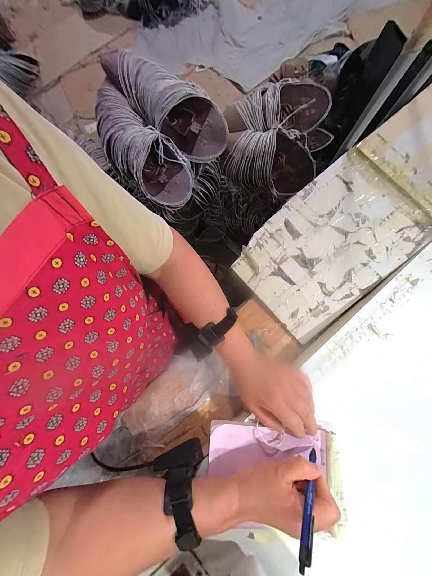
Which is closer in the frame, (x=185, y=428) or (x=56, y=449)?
(x=56, y=449)

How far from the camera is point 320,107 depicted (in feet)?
2.345

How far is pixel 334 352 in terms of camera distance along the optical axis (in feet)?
1.150

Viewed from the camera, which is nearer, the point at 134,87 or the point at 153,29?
the point at 134,87

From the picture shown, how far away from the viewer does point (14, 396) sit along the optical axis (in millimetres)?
155

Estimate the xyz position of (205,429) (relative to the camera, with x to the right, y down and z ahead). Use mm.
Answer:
(-19, 256, 375)

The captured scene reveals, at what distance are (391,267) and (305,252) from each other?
152mm

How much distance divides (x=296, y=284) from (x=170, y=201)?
51.2cm

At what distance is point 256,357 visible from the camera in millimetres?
353

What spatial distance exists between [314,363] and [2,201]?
0.409m

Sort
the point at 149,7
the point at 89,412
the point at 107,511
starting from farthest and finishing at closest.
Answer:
the point at 149,7 → the point at 107,511 → the point at 89,412

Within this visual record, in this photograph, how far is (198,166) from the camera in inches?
29.01

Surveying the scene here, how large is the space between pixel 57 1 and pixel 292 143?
155.4 centimetres

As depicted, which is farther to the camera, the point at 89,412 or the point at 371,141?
the point at 371,141

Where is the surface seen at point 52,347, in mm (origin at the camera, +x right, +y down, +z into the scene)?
(-138, 51, 175)

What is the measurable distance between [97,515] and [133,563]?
63 millimetres

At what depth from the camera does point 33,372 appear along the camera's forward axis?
0.542 ft

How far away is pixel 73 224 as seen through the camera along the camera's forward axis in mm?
166

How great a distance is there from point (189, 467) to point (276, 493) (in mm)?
121

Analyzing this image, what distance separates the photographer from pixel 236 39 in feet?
4.099

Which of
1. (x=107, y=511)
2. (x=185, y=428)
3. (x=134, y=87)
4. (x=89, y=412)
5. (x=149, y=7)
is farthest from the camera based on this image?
(x=149, y=7)

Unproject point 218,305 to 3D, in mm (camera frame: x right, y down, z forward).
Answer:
(4, 29, 337)

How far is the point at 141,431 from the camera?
37.9 cm
